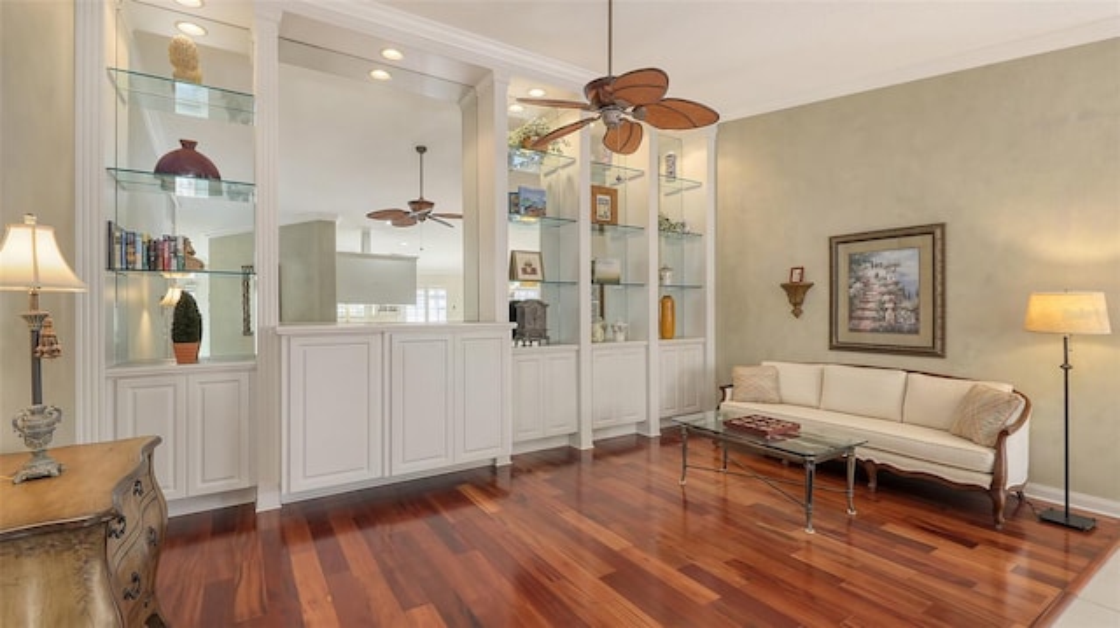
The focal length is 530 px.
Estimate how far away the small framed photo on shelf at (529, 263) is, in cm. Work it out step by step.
Endpoints: (509, 266), (543, 266)
Actual span ≈ 30.1 cm
Span in the image = 543 - 509 = 34 px
Depth = focal length × actual span / span in the image = 530 × 30.1 / 34 = 469.2 cm
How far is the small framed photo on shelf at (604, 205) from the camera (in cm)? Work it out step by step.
Endpoints: (604, 186), (604, 225)
Actual span ≈ 37.3 cm
Span in the image = 225 - 186 = 39 px
Depth = focal length × actual span / span in the image = 530 × 37.3 / 39 = 506.9 cm
